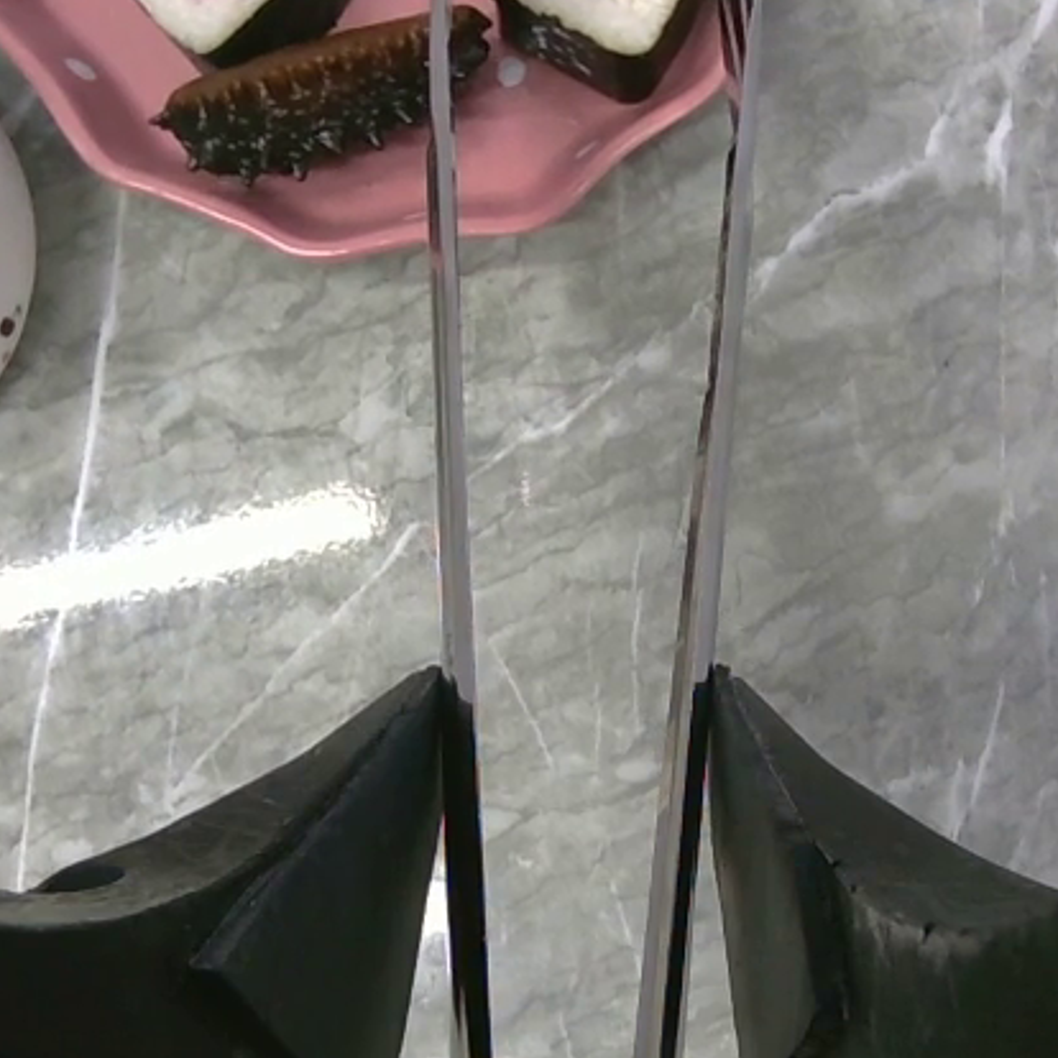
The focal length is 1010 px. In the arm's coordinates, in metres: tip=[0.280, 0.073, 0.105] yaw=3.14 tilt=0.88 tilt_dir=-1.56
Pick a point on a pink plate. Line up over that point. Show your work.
Pink plate: pixel (543, 139)
Spot straight below the gripper: (600, 651)
Offset right in the picture ≈ -0.014 m
Offset up in the picture ≈ 0.123 m
Picture right, in the arm's axes = (cos(yaw), sin(yaw)) = (cos(3.14), sin(3.14)) = (-1.000, 0.002)
Picture up, in the arm's axes = (-sin(yaw), cos(yaw)) = (-0.002, -1.000)
Move = offset right × picture right + offset up × picture up = -0.014 × (-1.000, 0.002) + 0.123 × (-0.002, -1.000) = (0.014, -0.123) m
New position = tip + move = (0.280, 0.073) + (0.014, -0.123) = (0.294, -0.050) m
Distance to move = √(0.014² + (-0.123)²) = 0.124 m
Already lined up (within 0.02 m)? 0.124 ≥ 0.02, so no
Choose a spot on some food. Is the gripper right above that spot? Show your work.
Food: pixel (609, 24)
Spot straight below the gripper: (600, 651)
Offset right in the picture ≈ 0.003 m
Offset up in the picture ≈ 0.139 m
Picture right, in the arm's axes = (cos(yaw), sin(yaw)) = (cos(3.14), sin(3.14)) = (-1.000, 0.002)
Picture up, in the arm's axes = (-sin(yaw), cos(yaw)) = (-0.002, -1.000)
Move = offset right × picture right + offset up × picture up = 0.003 × (-1.000, 0.002) + 0.139 × (-0.002, -1.000) = (-0.003, -0.139) m
New position = tip + move = (0.280, 0.073) + (-0.003, -0.139) = (0.277, -0.066) m
Distance to move = √((-0.003)² + (-0.139)²) = 0.139 m
Lined up (within 0.02 m)? 0.139 ≥ 0.02, so no
